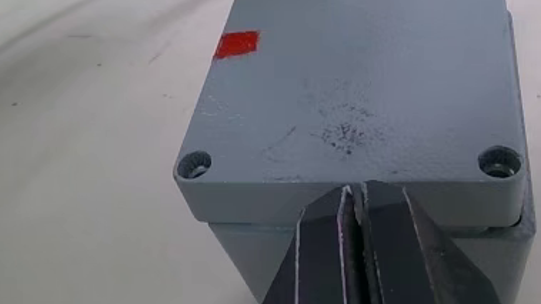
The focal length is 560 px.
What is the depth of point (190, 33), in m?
0.246
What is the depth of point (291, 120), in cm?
11.3
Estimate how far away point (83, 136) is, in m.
0.212
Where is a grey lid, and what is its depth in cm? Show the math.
Location: (378, 76)
Edges: (203, 91), (517, 91)
Apparent span = 517 - 203 = 314 px
Physical span ≈ 6.6 cm
Depth = focal length · physical span / apparent span = 560 · 6.6 / 314 = 11.8 cm
